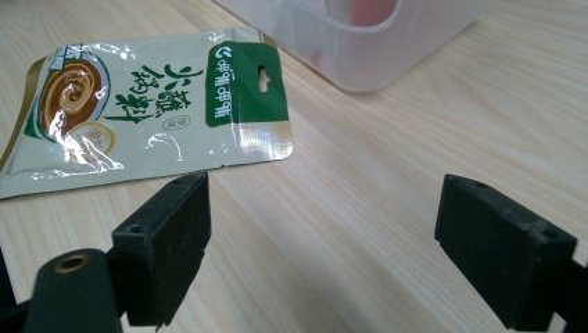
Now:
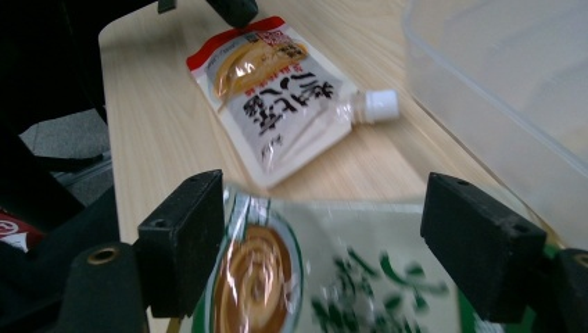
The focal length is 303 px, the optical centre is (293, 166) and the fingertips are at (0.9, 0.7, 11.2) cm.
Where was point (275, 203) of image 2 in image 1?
[86, 45]
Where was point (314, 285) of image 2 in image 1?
[118, 87]
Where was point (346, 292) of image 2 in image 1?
[140, 88]
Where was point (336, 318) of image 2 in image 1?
[133, 102]
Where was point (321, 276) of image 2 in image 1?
[123, 82]
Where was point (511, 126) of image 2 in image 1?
out of view
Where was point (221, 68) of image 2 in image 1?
out of view
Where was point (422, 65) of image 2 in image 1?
out of view
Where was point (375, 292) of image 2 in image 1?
[160, 84]
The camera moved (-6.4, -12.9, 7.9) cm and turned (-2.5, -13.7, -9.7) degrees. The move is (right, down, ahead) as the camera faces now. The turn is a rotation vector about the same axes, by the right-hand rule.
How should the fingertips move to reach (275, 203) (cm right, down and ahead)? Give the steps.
Match in image 1: (86, 45)
Lens distortion: small
Without the rotation = (86, 45) rotated by (2.5, 13.7, 9.7) degrees = (197, 20)
Disparity in y = 20 - 203 = -183 px
Pixels from centre = 20 - 166 = -146 px
Depth = (focal length * move down - pixels from centre * move ahead) / disparity = (303 * (-12.9) - (-146) * 7.9) / (-183) = (-3908.7 - (-1153.4)) / (-183) = -2755.3 / (-183) = 15.1 cm
Right of the camera = (x - centre x) * depth / focal length = (275 - 293) * 15.1 / 303 = -0.9 cm
Down from the camera = (y - centre y) * depth / focal length = (203 - 166) * 15.1 / 303 = 1.8 cm
Offset = (right, down, depth) - fingertips = (-0.9, 1.8, 15.1) - (0.9, 0.7, 11.2) = (-1.8, 1.1, 3.9) cm
Between the fingers? no
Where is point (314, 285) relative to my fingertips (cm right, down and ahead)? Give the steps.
Match in image 1: (118, 87)
Lens distortion: small
Without the rotation = (118, 87) rotated by (2.5, 13.7, 9.7) degrees = (217, 60)
Disparity in y = 60 - 285 = -225 px
Pixels from centre = 60 - 166 = -106 px
Depth = (focal length * move down - pixels from centre * move ahead) / disparity = (303 * (-12.9) - (-106) * 7.9) / (-225) = (-3908.7 - (-837.4)) / (-225) = -3071.3 / (-225) = 13.7 cm
Right of the camera = (x - centre x) * depth / focal length = (314 - 293) * 13.7 / 303 = 0.9 cm
Down from the camera = (y - centre y) * depth / focal length = (285 - 166) * 13.7 / 303 = 5.4 cm
Offset = (right, down, depth) - fingertips = (0.9, 5.4, 13.7) - (0.9, 0.7, 11.2) = (0.0, 4.7, 2.5) cm
Between the fingers? no
